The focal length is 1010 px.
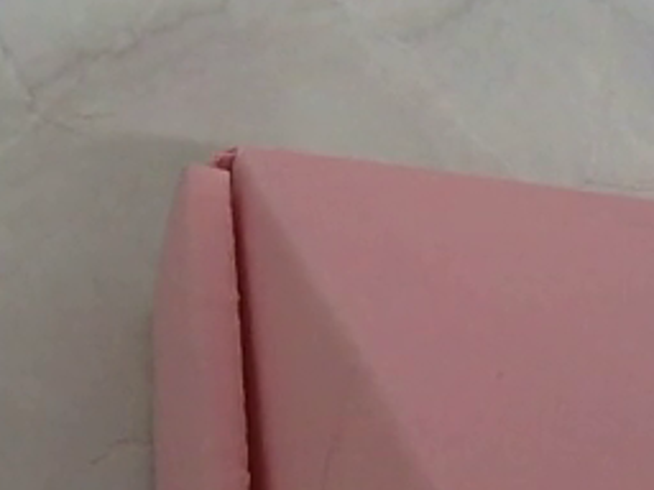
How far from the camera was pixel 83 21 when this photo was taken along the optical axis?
0.199 metres

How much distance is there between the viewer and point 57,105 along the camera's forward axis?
0.187 metres

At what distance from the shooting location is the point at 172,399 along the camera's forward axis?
0.442 ft

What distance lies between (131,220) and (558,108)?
10.7cm

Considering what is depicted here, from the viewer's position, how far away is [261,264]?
12.6 cm

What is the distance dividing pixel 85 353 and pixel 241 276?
0.142 ft

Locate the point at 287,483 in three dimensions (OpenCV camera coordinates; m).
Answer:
(-0.004, 0.026, 0.105)

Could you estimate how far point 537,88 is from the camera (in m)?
0.236

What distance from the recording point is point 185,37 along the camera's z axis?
0.206 metres

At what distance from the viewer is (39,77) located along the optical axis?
18.8 centimetres

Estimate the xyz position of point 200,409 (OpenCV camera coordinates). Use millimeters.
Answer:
(-15, 20, 120)

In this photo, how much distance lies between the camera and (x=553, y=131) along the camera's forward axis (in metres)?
0.230

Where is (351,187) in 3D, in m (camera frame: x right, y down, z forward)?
(0.003, -0.008, 0.142)

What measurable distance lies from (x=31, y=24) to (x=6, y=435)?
0.083 meters

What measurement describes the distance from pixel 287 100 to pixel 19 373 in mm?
81

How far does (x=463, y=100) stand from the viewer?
0.737ft
